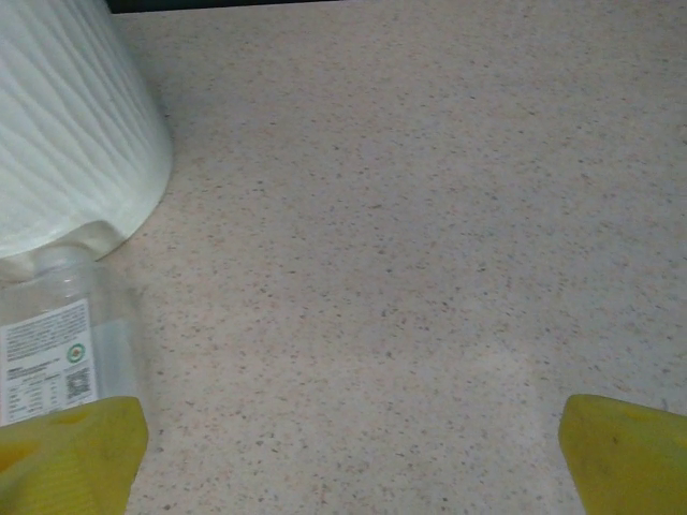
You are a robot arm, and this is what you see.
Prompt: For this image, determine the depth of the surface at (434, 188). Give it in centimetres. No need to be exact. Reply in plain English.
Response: In camera coordinates, the surface at (434, 188) has a depth of 37 cm.

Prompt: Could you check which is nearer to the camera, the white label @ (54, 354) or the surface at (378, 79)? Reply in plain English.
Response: Comparing the white label @ (54, 354) and the surface at (378, 79), the smaller distance from the camera belongs to the white label @ (54, 354).

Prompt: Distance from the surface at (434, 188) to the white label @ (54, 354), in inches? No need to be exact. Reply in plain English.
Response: The Euclidean distance from the white label @ (54, 354) to the surface at (434, 188) measures 12 in.

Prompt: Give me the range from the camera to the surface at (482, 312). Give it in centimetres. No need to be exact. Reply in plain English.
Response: The z-distance from the camera to the surface at (482, 312) is 32 cm.

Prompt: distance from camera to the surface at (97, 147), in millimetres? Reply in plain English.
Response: The range from the camera to the surface at (97, 147) is 287 mm.

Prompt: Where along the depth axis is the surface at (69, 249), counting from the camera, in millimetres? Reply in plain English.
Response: From where the picture was taken, the surface at (69, 249) is about 320 mm away.

